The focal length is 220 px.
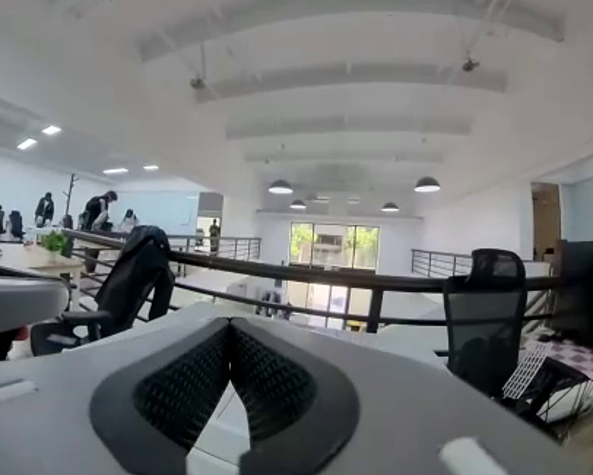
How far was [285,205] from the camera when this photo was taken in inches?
226.58

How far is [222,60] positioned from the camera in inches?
82.98

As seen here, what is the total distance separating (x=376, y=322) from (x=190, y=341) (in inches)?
47.27

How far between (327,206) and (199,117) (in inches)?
144.44

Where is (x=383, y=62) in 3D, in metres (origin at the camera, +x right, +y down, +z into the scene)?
(1.251, -2.139, 2.345)

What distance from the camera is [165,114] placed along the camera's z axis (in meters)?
2.516

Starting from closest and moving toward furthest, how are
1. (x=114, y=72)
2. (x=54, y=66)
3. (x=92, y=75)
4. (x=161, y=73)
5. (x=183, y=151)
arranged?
(x=54, y=66) → (x=92, y=75) → (x=114, y=72) → (x=161, y=73) → (x=183, y=151)

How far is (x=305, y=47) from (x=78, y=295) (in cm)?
357.6

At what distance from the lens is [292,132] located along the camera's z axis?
3.843 metres

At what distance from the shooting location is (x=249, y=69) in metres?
2.393

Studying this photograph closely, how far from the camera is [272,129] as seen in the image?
3818mm

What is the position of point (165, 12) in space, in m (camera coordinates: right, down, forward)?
(-1.110, -2.186, 1.210)

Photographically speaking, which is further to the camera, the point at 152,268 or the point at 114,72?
the point at 114,72

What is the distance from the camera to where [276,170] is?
17.540 feet

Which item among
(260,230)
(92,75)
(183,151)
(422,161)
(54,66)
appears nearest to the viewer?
(54,66)

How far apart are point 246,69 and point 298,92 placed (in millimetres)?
871

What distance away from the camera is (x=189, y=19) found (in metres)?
1.385

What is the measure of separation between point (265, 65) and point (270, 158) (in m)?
2.412

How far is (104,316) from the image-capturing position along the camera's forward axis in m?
0.791

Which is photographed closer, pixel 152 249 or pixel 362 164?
pixel 152 249

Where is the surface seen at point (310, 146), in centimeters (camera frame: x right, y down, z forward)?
(34.8, -186.6, 444.9)

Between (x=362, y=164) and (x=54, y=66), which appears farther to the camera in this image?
(x=362, y=164)

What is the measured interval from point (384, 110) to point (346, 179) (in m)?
2.144
